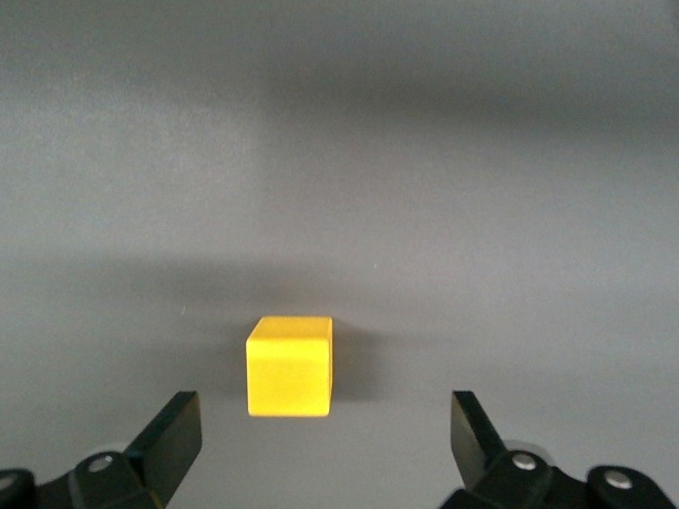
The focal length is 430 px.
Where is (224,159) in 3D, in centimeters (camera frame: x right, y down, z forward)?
(-7.9, -6.5, 29.4)

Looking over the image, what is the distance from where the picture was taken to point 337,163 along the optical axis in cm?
29.3

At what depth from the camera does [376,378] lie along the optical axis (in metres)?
0.311

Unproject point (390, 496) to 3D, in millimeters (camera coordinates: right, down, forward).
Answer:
(39, 184, 322)

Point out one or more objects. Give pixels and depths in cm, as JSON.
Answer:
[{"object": "block", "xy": [288, 367], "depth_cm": 25.6}]

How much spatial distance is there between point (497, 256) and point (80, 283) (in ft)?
0.975

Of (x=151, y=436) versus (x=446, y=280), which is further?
(x=446, y=280)

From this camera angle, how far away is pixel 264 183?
0.295 metres

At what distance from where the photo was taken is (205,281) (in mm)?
305

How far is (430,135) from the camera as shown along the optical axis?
28.9cm

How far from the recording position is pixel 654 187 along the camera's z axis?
0.290 m

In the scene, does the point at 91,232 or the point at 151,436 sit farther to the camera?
the point at 91,232

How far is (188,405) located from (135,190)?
0.670 feet

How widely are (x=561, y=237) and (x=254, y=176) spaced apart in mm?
217

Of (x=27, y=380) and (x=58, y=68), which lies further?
(x=27, y=380)

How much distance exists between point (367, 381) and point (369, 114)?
188 mm

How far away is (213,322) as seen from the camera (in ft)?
1.011

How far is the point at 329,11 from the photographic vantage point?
28.2 cm
